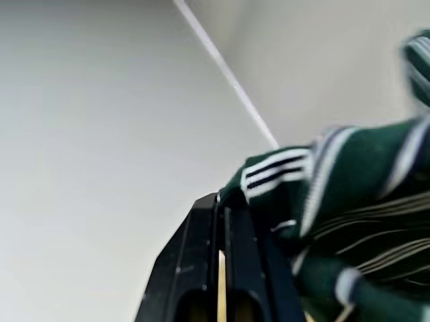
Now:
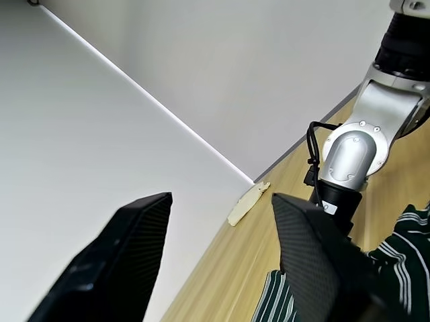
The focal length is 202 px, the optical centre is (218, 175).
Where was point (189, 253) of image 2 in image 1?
hidden
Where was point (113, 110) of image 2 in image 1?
[209, 89]
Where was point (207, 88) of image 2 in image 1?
[299, 91]
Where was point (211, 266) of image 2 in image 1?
hidden
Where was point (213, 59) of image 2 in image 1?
[317, 65]
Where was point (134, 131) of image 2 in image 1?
[221, 112]
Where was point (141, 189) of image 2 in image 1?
[213, 163]
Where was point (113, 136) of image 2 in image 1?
[204, 111]
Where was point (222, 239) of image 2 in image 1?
hidden
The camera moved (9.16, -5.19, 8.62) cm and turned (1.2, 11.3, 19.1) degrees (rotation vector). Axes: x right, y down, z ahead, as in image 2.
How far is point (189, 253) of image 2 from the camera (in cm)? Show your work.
In image 1: hidden, so can't triangulate
Depth by eye ≈ 76.7 cm
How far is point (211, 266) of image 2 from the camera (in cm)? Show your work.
In image 1: hidden, so can't triangulate
Depth by eye ≈ 69.2 cm
